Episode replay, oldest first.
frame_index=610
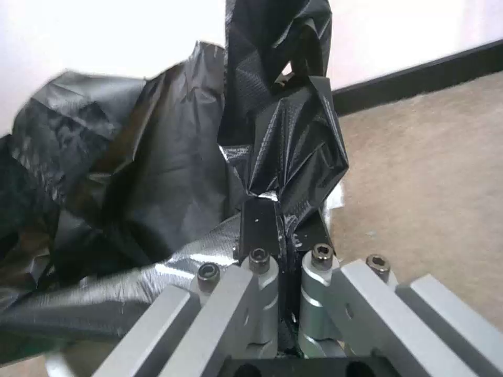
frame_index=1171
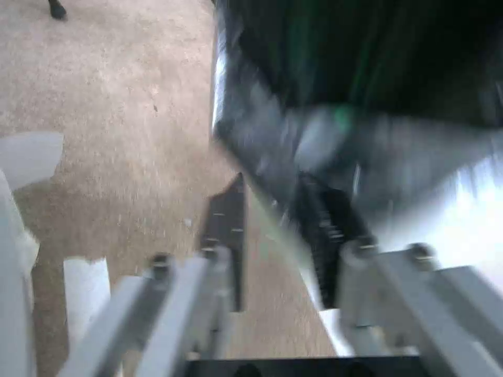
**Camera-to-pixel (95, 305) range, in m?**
roughly 0.350m

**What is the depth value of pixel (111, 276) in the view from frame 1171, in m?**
roughly 0.376m

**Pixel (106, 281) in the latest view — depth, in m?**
roughly 0.370m

